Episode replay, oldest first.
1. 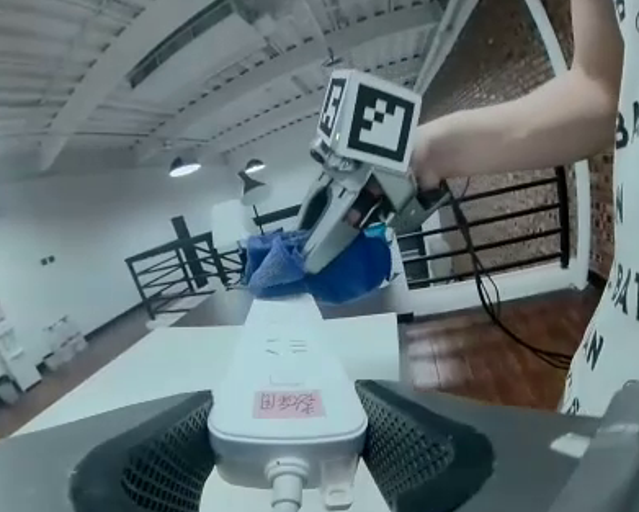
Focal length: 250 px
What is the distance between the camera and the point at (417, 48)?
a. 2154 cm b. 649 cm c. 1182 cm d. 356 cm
d
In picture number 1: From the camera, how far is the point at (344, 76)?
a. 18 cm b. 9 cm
a
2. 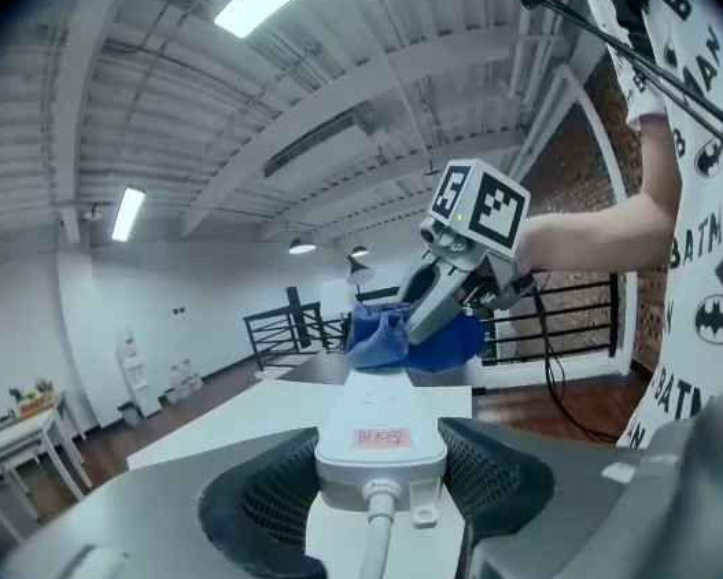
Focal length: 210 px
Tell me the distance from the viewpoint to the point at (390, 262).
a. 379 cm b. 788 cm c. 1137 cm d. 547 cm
d
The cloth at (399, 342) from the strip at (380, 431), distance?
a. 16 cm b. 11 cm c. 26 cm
b
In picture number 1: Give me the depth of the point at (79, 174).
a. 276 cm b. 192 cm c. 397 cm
a
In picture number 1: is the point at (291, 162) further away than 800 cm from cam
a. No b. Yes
a
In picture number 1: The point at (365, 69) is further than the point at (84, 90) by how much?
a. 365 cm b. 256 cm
b
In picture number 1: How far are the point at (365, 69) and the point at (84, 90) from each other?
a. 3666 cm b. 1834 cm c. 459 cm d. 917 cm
c
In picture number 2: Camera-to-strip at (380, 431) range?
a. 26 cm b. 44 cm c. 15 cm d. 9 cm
d
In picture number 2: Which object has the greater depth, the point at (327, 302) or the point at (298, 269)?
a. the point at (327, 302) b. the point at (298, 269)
b
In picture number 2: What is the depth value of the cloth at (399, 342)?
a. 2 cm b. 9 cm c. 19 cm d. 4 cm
c
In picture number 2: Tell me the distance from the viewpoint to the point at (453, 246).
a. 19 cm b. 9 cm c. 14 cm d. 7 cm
a
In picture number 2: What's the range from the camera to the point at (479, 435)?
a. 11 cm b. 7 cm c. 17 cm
b
